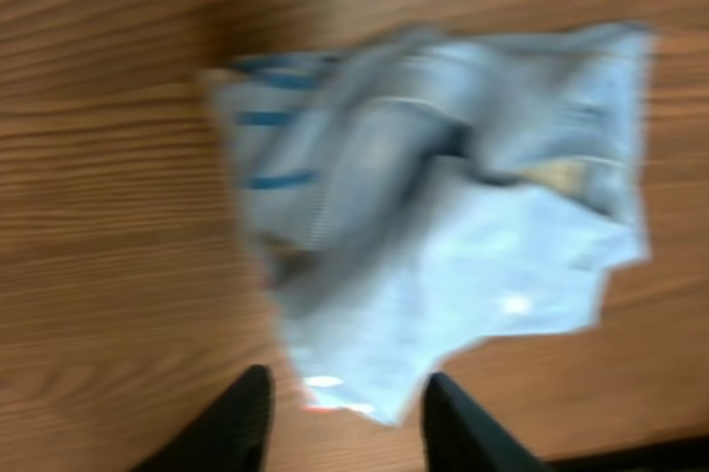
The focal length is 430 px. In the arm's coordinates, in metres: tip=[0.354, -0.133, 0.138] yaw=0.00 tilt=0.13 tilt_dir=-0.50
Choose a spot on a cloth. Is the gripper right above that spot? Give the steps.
Cloth: pixel (435, 152)
Going straight down, the gripper lands at: (322, 208)
Gap right in the picture ~ 0.047 m
Gap up in the picture ~ 0.020 m
Picture right, in the arm's axes = (cos(yaw), sin(yaw)) = (cos(0.00), sin(0.00)) = (1.000, 0.000)
Picture up, in the arm's axes = (-sin(yaw), cos(yaw)) = (0.000, 1.000)
Move = gap right * picture right + gap up * picture up = 0.047 * (1.000, 0.000) + 0.020 * (0.000, 1.000) = (0.047, 0.020) m
New position = tip + move = (0.354, -0.133) + (0.047, 0.020) = (0.401, -0.113) m
Length of the move = sqrt(0.047**2 + 0.020**2) = 0.051 m
Lined up (within 0.02 m)? 0.051 >= 0.02, so no
